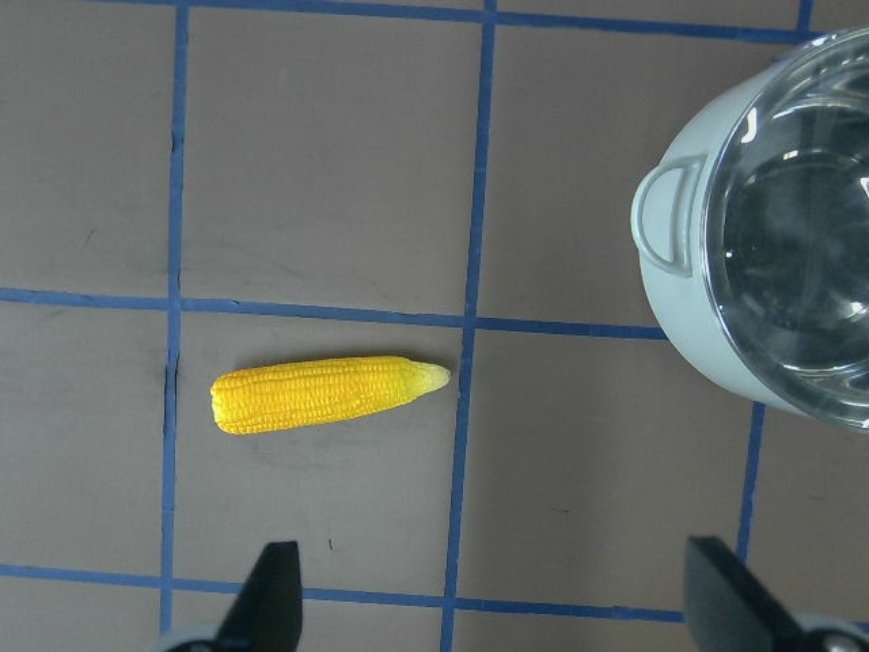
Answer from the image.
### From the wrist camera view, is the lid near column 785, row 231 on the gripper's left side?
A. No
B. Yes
A

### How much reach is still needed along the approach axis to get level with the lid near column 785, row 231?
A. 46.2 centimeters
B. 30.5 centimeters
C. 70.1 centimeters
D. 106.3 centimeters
B

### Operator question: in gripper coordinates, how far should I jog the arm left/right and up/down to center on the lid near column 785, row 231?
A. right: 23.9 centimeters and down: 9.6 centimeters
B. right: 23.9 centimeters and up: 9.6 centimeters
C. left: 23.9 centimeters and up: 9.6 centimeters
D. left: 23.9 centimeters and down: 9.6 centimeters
B

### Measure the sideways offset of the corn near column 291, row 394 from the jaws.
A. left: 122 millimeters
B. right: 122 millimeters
A

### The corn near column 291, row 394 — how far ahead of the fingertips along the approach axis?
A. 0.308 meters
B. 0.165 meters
A

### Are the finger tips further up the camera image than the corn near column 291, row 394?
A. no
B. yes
A

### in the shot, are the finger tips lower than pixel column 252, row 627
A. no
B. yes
A

